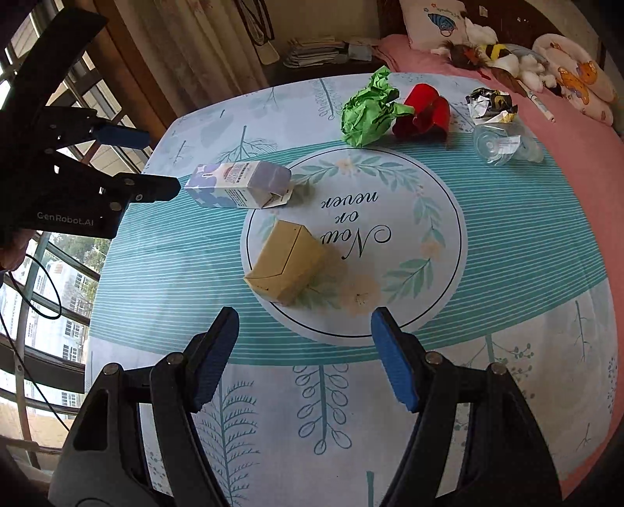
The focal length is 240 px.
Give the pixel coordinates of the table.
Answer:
(527,234)

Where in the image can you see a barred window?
(52, 306)

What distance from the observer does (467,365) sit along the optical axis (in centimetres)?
12.6

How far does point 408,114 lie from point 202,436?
0.342 metres

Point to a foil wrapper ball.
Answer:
(491, 103)

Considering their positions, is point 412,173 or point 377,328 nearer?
point 377,328

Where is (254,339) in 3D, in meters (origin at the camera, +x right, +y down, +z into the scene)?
(-0.039, 0.073, 0.171)

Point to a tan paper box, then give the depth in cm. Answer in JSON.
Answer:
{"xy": [287, 261], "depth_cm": 17.0}

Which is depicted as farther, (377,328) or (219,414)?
(219,414)

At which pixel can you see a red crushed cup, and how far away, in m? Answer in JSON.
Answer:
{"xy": [423, 113], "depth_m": 0.205}

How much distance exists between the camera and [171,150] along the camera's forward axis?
34.7cm

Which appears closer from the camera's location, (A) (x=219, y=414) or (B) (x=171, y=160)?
(A) (x=219, y=414)

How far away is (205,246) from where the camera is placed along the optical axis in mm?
224

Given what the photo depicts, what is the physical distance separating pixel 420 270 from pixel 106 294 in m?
0.357

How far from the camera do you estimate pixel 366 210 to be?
206 mm

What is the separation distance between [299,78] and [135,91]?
68.0cm

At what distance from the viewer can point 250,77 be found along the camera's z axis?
30.28 inches

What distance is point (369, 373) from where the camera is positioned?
0.468ft

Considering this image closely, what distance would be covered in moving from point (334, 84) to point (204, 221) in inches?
12.28

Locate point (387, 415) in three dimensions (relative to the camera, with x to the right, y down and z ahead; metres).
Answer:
(0.055, 0.116, 0.124)

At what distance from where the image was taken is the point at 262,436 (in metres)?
0.131

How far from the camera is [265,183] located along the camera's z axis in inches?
8.03
